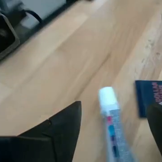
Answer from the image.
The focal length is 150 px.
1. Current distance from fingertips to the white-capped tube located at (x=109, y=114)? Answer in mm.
approximately 23 millimetres
